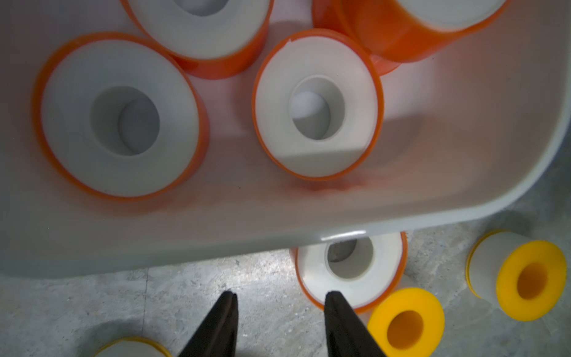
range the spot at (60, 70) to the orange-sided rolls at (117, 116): 2.7 centimetres
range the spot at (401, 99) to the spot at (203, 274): 17.8 centimetres
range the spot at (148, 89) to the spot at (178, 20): 3.5 centimetres
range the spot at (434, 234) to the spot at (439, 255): 1.7 centimetres
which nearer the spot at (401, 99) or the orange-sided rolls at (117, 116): The orange-sided rolls at (117, 116)
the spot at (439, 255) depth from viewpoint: 16.4 centimetres
